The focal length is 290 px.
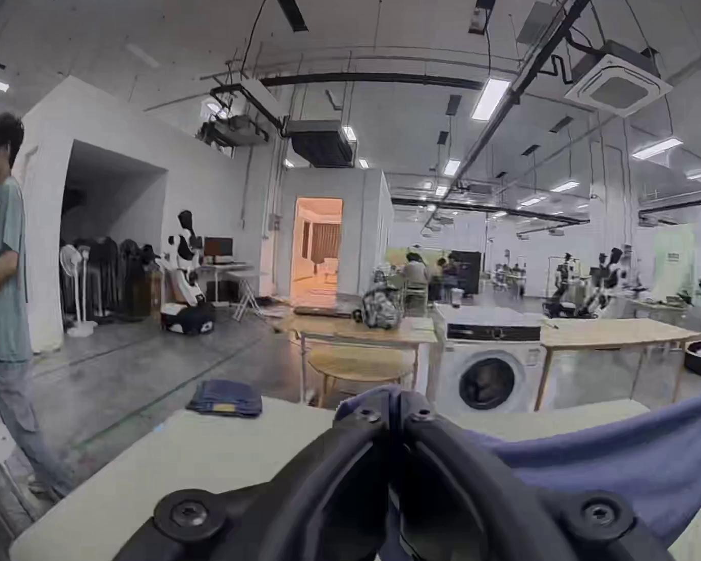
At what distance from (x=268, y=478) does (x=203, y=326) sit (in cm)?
323.1

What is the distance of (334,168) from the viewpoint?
255.19 inches

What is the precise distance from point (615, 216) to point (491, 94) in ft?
14.898

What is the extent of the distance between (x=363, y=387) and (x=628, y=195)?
7.139 metres

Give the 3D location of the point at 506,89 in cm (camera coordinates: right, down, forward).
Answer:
(192.1, -245.1, 278.1)

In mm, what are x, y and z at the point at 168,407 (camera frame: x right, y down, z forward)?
(-1426, 973, 1844)

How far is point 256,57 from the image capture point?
16.062ft

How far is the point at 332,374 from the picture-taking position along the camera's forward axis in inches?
69.73

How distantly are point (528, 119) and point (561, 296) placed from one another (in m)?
4.830

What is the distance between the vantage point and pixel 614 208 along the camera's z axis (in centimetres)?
455.8

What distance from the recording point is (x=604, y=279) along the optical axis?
331.6 centimetres

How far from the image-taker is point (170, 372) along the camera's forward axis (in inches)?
93.53

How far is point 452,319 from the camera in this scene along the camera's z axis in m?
1.542

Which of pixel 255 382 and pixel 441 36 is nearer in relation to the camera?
pixel 255 382

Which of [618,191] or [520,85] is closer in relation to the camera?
[520,85]

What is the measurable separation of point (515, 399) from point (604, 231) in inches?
237.51

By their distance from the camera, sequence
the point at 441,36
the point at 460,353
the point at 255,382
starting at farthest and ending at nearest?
the point at 441,36 → the point at 255,382 → the point at 460,353

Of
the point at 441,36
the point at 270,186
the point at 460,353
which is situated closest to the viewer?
the point at 460,353

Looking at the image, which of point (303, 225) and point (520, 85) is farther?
point (303, 225)

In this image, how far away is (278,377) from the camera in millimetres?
2582

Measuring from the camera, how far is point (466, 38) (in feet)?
12.239

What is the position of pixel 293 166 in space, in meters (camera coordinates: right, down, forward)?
(-1.455, -2.802, 6.778)

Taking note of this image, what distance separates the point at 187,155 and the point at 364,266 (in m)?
4.355
